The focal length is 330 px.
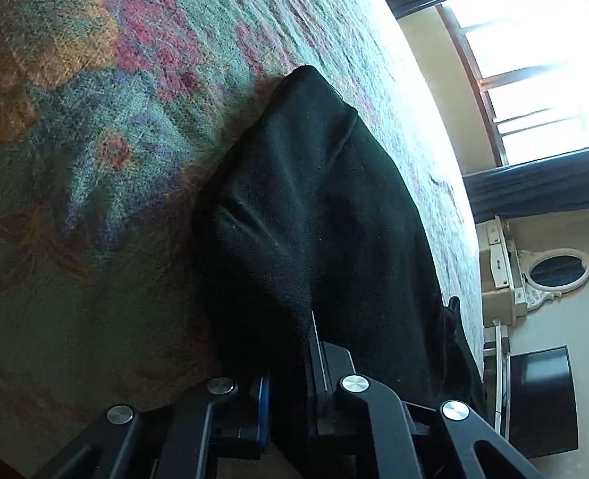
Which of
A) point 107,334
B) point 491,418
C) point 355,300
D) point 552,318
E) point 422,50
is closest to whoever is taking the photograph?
point 107,334

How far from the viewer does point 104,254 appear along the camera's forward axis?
78 millimetres

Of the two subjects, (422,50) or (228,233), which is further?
(422,50)

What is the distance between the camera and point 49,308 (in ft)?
0.20

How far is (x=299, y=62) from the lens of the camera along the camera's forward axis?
207 millimetres

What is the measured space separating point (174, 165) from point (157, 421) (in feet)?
0.26

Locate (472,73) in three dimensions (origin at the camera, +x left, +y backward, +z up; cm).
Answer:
(-172.1, -247.7, 158.7)

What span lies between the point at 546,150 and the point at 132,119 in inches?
150.05

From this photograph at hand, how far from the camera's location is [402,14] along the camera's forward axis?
2256 mm

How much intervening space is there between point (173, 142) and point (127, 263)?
1.84 inches

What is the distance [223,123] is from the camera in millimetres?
130

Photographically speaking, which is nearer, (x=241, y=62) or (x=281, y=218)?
(x=281, y=218)

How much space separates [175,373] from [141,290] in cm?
2.8

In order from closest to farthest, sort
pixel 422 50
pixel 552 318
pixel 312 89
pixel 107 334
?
pixel 107 334, pixel 312 89, pixel 552 318, pixel 422 50

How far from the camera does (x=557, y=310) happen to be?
2060 millimetres

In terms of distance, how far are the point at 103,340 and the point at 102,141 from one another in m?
0.06

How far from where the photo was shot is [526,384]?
5.204ft

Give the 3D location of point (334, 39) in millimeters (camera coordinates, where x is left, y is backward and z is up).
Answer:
(-43, -290, 207)

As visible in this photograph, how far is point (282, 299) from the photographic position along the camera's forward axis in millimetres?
88

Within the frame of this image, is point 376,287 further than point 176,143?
Yes

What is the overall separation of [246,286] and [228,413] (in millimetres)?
35

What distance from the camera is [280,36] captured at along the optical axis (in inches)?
7.58

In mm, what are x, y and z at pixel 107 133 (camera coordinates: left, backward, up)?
(56, -82, 32)
